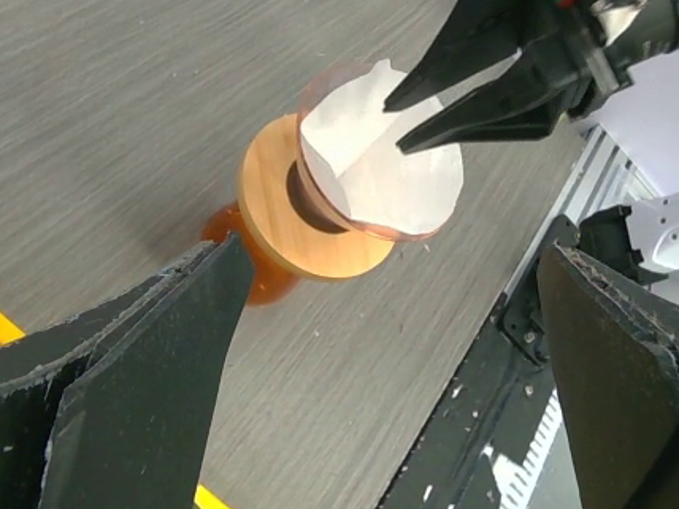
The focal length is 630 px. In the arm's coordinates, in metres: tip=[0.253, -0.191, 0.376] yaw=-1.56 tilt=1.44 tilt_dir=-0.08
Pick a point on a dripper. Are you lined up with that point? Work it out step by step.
Dripper: pixel (292, 241)
Spot straight below the gripper: (102, 439)
Gap right in the image ~ 0.065 m
Gap up in the image ~ 0.105 m
Image right, in the arm's axes = (cos(yaw), sin(yaw)) = (cos(-1.56), sin(-1.56)) = (0.011, -1.000)
Image up, in the arm's axes = (-sin(yaw), cos(yaw)) = (1.000, 0.011)
Move = gap right * image right + gap up * image up = 0.065 * (0.011, -1.000) + 0.105 * (1.000, 0.011) = (0.106, -0.064) m
New position = tip + move = (0.253, -0.191) + (0.106, -0.064) = (0.359, -0.255) m
Distance to move = sqrt(0.106**2 + (-0.064)**2) = 0.124 m
Lined up (within 0.02 m)? 0.124 >= 0.02, so no
